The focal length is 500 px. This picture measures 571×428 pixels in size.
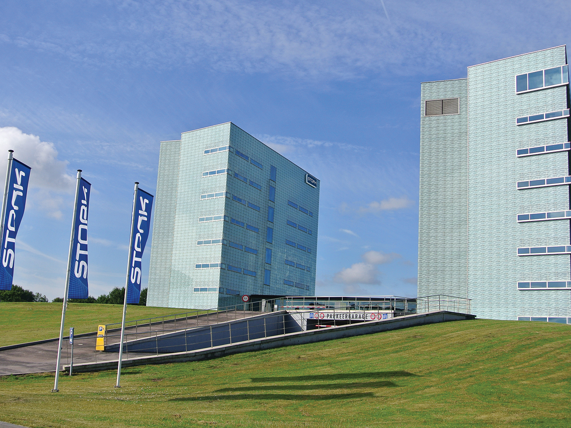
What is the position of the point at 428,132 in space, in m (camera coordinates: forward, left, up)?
(53.87, -15.22, 8.71)

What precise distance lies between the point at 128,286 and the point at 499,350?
1736 centimetres

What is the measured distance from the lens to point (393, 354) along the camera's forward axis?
24.7m

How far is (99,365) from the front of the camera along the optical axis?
24.9 metres

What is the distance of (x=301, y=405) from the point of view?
1650cm

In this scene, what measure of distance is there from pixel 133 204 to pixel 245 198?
48.2 m

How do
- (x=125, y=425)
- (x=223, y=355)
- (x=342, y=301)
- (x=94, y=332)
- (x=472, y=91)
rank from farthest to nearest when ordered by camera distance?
1. (x=472, y=91)
2. (x=342, y=301)
3. (x=94, y=332)
4. (x=223, y=355)
5. (x=125, y=425)

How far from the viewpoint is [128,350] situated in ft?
96.2

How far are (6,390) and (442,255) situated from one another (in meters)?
41.7

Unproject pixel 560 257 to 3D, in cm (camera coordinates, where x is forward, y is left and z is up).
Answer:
(4416, -2396, -383)

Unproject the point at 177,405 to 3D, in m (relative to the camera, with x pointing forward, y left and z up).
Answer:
(16.53, 3.55, -6.27)

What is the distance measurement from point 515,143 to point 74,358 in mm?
41327

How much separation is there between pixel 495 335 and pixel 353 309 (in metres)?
14.3

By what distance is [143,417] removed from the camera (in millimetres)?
13970

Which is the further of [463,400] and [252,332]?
[252,332]

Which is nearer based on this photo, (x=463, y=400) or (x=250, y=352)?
(x=463, y=400)

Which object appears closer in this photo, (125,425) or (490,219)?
(125,425)

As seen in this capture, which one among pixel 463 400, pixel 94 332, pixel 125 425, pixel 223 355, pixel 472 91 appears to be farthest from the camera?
pixel 472 91

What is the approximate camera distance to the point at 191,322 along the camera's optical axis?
129 ft

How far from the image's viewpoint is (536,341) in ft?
82.3

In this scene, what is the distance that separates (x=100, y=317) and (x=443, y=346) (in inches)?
1284

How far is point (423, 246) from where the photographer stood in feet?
171

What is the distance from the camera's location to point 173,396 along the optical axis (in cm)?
1849
